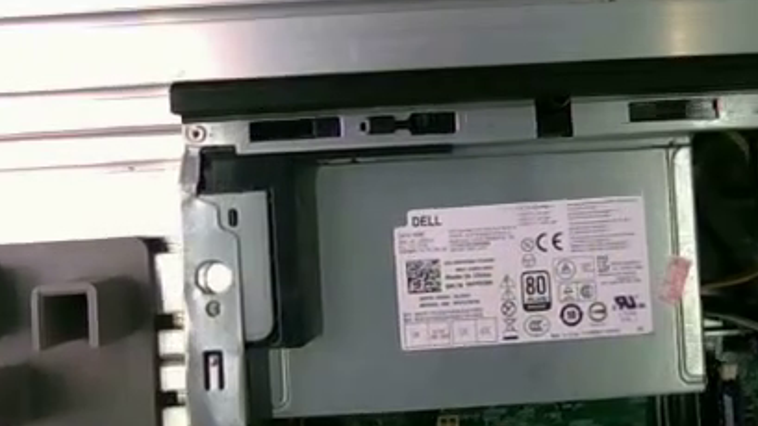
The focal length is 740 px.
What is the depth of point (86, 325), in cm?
36.5
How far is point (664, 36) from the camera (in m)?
0.389
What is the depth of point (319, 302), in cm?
22.3
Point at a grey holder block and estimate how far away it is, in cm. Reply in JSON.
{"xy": [69, 312], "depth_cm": 35.1}
